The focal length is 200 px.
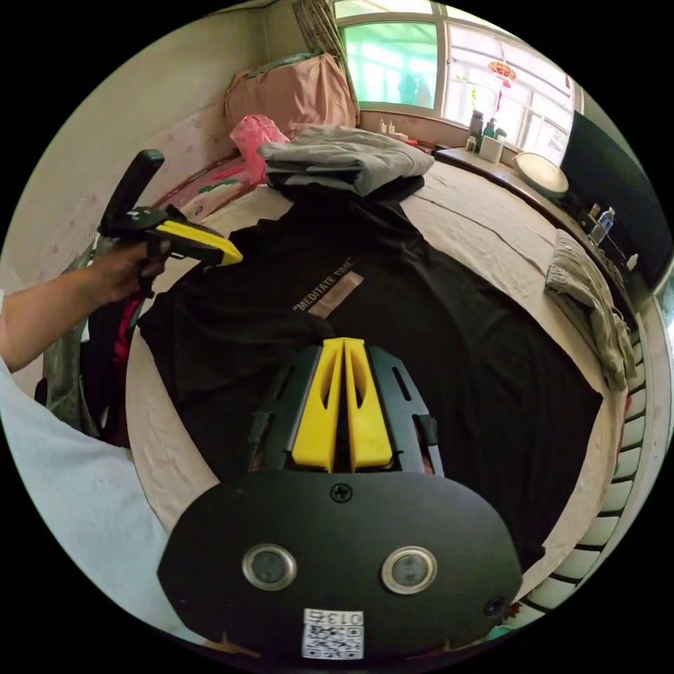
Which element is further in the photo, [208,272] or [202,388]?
[208,272]

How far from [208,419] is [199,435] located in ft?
0.087

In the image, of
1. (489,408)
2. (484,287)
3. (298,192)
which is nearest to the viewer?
(489,408)

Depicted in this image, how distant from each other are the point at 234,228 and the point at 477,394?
0.554 m

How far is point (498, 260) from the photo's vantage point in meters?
0.296

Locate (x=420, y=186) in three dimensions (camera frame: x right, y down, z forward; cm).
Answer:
(21.7, -41.4, 39.8)

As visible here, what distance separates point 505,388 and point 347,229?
1.129ft

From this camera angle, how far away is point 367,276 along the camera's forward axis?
0.278m

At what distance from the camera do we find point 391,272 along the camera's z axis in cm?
27.9

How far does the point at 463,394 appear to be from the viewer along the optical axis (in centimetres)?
20.3

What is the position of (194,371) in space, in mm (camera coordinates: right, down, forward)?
(-202, 41, 231)

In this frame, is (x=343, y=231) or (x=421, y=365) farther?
(x=343, y=231)

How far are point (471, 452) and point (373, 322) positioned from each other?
0.201 m

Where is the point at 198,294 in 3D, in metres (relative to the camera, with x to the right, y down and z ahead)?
(-0.240, -0.082, 0.281)

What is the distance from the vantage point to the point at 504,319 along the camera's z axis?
24.1 cm

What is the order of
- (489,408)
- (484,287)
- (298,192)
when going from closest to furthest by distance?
(489,408), (484,287), (298,192)

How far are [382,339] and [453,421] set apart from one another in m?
0.131

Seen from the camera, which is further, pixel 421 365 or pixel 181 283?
pixel 181 283

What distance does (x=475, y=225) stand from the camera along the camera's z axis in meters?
0.345

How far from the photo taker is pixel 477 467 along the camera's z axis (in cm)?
16.7

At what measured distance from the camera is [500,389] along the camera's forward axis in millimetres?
200

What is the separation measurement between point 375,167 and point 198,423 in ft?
1.547

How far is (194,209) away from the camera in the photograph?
2.353 feet
